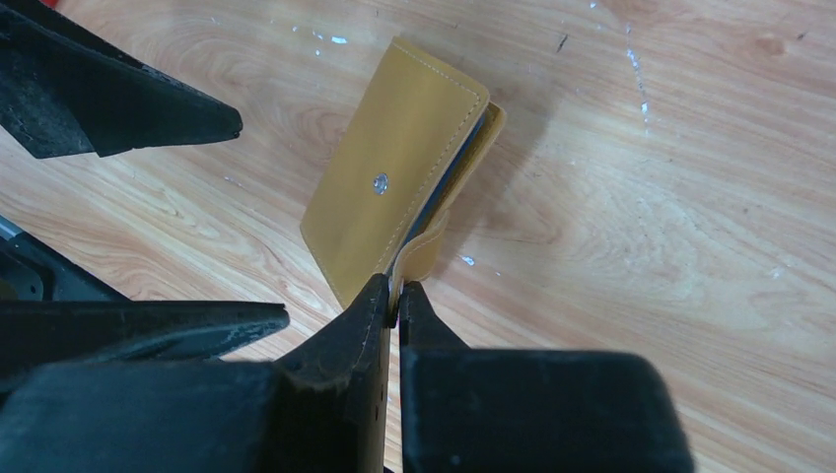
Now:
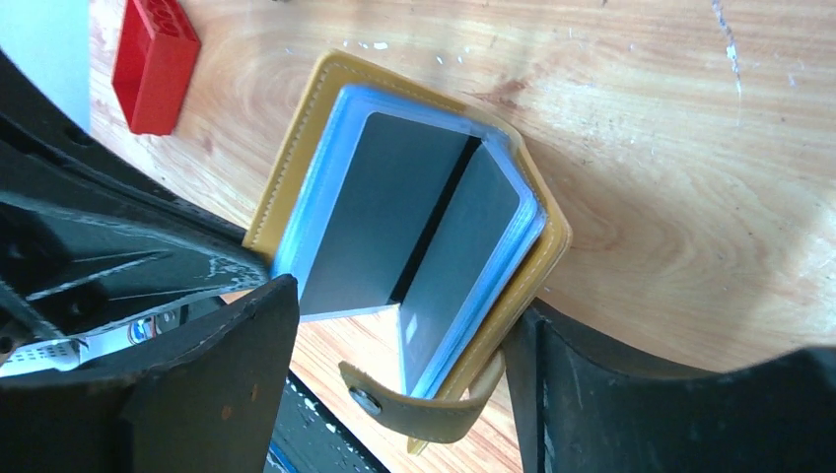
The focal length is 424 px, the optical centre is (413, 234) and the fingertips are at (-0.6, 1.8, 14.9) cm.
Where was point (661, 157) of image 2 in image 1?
[592, 177]
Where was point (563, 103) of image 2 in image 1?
[521, 126]
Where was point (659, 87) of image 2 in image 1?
[594, 124]
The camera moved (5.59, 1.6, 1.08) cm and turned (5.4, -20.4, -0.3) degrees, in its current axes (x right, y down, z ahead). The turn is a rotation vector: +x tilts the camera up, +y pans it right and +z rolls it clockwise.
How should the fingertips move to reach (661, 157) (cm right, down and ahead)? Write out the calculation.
Same point in image 1: (592, 177)
Lens distortion: small
Without the rotation = (592, 177) rotated by (-5.4, 20.4, 0.3) degrees = (810, 210)
Shift in x = 810 - 661 = 149 px
Pixels from centre = 810 - 413 = 397 px
Depth = (focal length × move right - pixels from centre × move ahead) / shift = (424 × 5.59 - 397 × 1.08) / 149 = (2370.16 - 428.76) / 149 = 1941.4 / 149 = 13.0 cm
Right of the camera = (x - centre x) × depth / focal length = (661 - 413) × 13.0 / 424 = 7.6 cm
Down from the camera = (y - centre y) × depth / focal length = (157 - 234) × 13.0 / 424 = -2.4 cm
From the fingertips = (right, down, depth) - fingertips = (7.6, -2.4, 13.0) - (-0.6, 1.8, 14.9) = (8.2, -4.2, -1.9) cm
Would closing now pinch that exact spot? no
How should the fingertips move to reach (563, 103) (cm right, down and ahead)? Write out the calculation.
Same point in image 1: (521, 126)
Lens distortion: small
Without the rotation = (521, 126) rotated by (-5.4, 20.4, 0.3) degrees = (702, 154)
Shift in x = 702 - 563 = 139 px
Pixels from centre = 702 - 413 = 289 px
Depth = (focal length × move right - pixels from centre × move ahead) / shift = (424 × 5.59 - 289 × 1.08) / 139 = (2370.16 - 312.12) / 139 = 2058.04 / 139 = 14.8 cm
Right of the camera = (x - centre x) × depth / focal length = (563 - 413) × 14.8 / 424 = 5.2 cm
Down from the camera = (y - centre y) × depth / focal length = (103 - 234) × 14.8 / 424 = -4.6 cm
From the fingertips = (right, down, depth) - fingertips = (5.2, -4.6, 14.8) - (-0.6, 1.8, 14.9) = (5.8, -6.4, -0.1) cm
Would closing now pinch that exact spot? no
